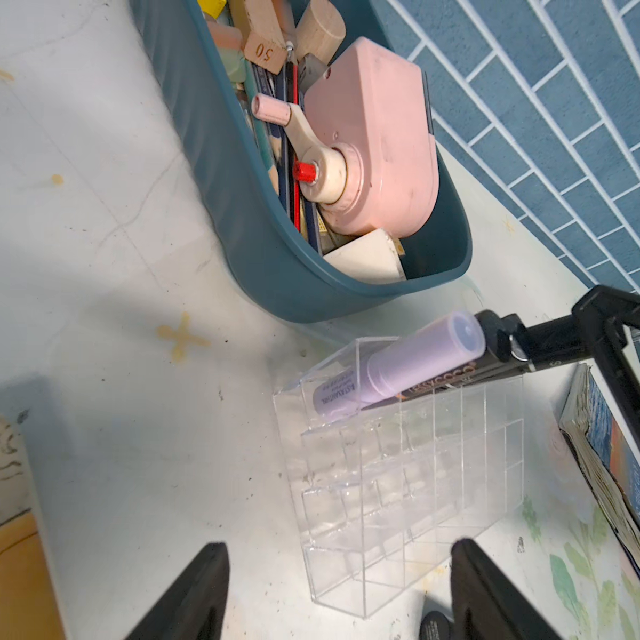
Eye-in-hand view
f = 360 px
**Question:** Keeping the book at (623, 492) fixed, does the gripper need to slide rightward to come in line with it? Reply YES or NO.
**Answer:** YES

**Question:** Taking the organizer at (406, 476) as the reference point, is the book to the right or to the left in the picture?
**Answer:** right

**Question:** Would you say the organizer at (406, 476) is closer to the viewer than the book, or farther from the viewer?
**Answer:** closer

